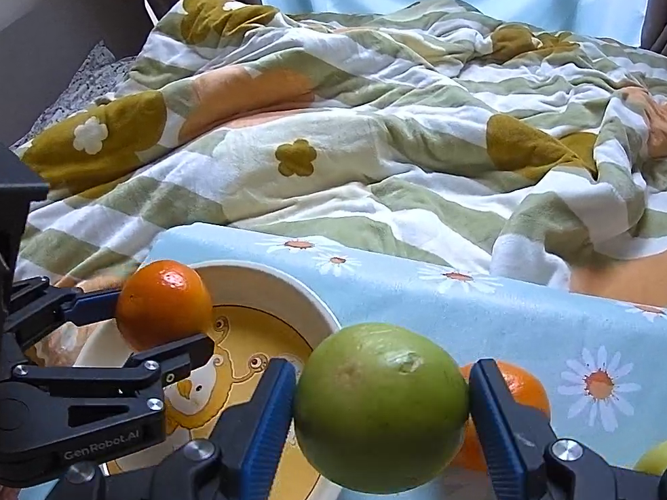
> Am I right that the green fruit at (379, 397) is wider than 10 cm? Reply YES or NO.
NO.
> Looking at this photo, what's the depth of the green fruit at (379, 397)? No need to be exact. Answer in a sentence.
The depth is 10 cm.
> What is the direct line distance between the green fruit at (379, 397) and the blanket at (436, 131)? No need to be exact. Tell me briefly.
58 cm
